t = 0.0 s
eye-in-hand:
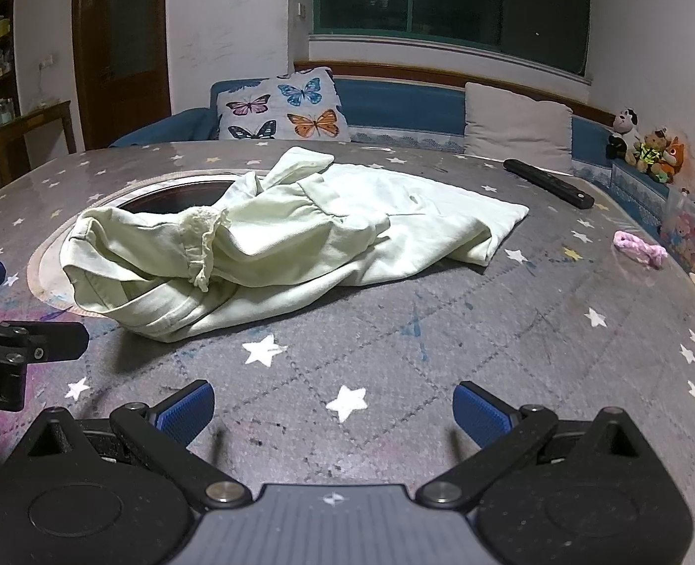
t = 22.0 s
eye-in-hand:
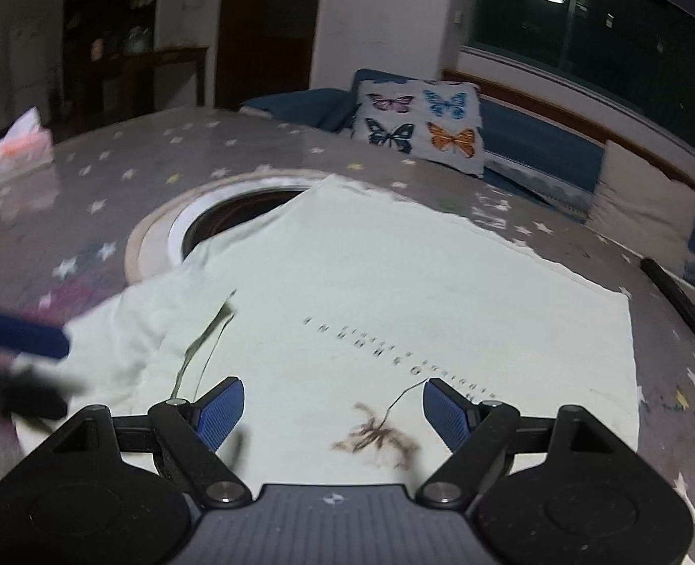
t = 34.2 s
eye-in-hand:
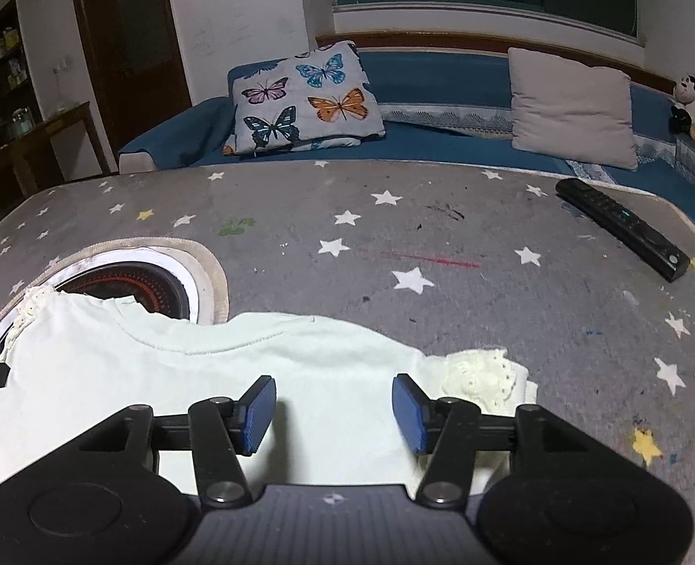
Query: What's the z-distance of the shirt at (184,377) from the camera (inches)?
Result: 7.9
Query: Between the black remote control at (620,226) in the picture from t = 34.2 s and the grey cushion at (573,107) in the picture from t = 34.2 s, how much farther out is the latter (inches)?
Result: 36.8
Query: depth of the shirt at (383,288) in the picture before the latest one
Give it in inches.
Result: 11.8
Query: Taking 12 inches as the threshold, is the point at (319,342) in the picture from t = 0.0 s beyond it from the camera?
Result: no
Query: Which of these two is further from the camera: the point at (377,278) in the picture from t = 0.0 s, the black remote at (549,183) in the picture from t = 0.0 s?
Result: black remote at (549,183) in the picture from t = 0.0 s
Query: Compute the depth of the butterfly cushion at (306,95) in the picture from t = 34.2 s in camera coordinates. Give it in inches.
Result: 54.8
